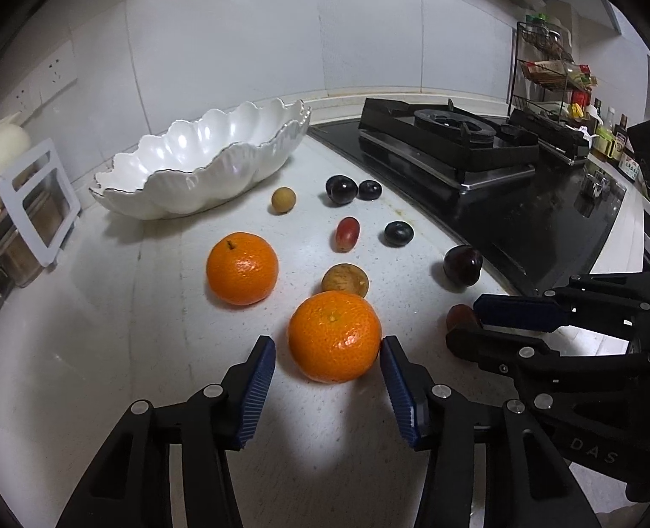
The camera is separated from the table at (x=140, y=326) by 156 millimeters.
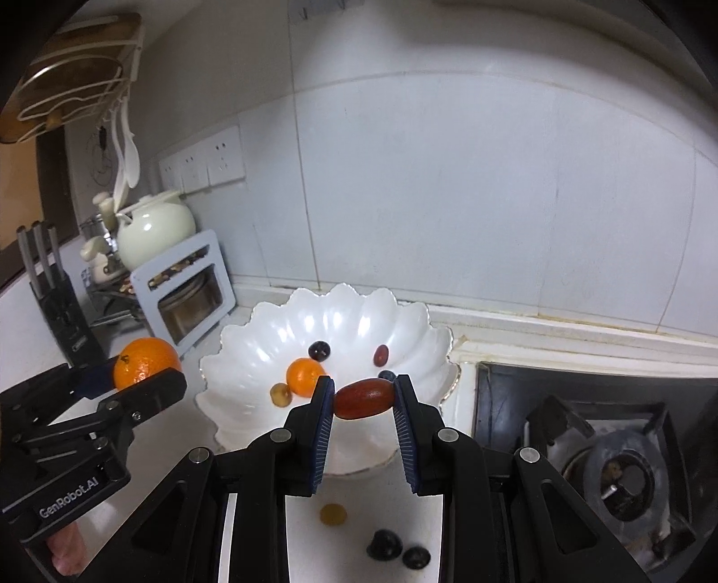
The camera is separated from point (x=437, y=537) by 169 millimeters.
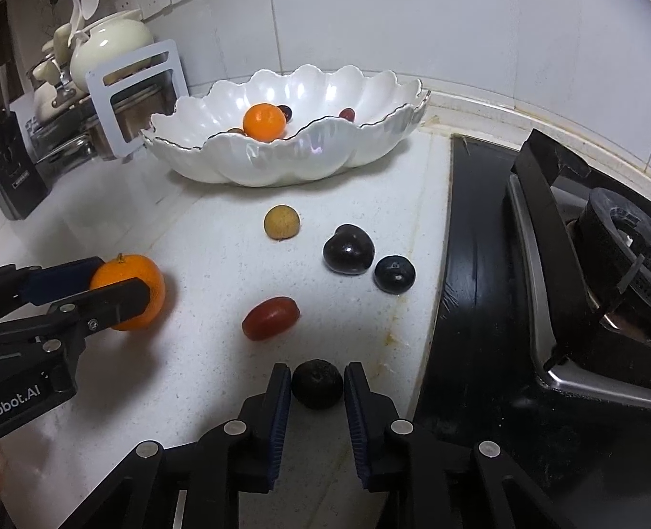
The camera is separated from the small dark round fruit at (x=318, y=384) by 114 millimeters.
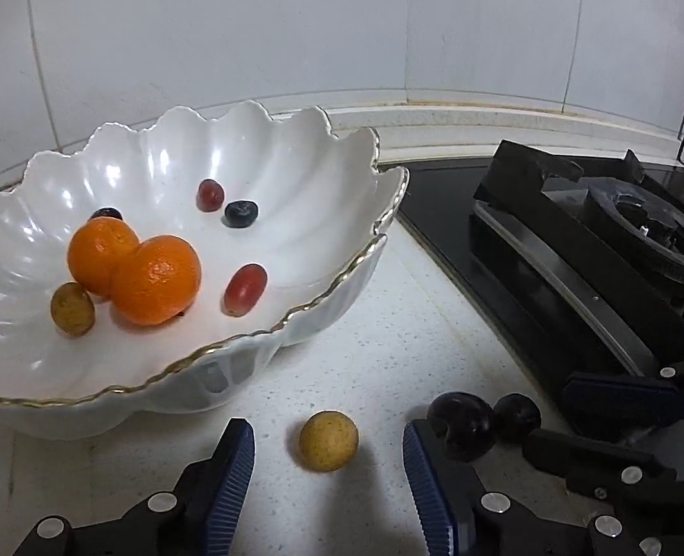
The camera is separated from the white scalloped bowl at (x=333, y=301) by 131 millimeters.
